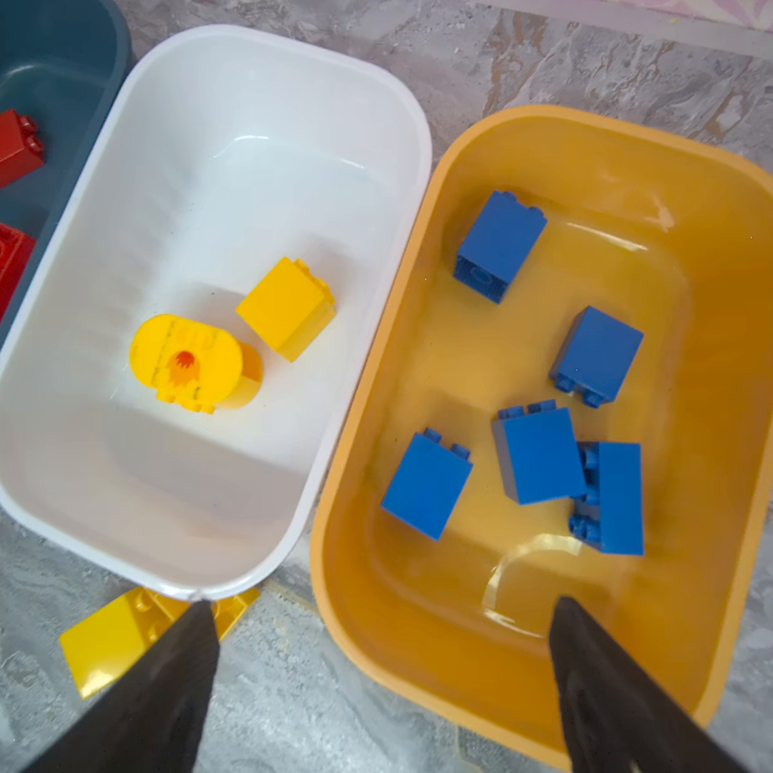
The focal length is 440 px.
<question>Of the two sideways gaps around the white container seen at (x=262, y=151), is the gap to the left border the larger one?</question>
<answer>No.</answer>
<question>To tap the yellow lego seen at (x=288, y=310) on the edge farthest from the gripper, which edge should the gripper aim for, left or right as seen by the camera?</question>
<answer>Left.</answer>
<question>To keep clear of the blue brick seen at (x=507, y=229), which way should the gripper head, right or left, from the camera's view?</question>
<answer>Left.</answer>
<question>If the yellow lego seen at (x=288, y=310) were pushed directly away from the blue brick seen at (x=507, y=229), would it move to the left or right in the image?</question>
<answer>Left.</answer>
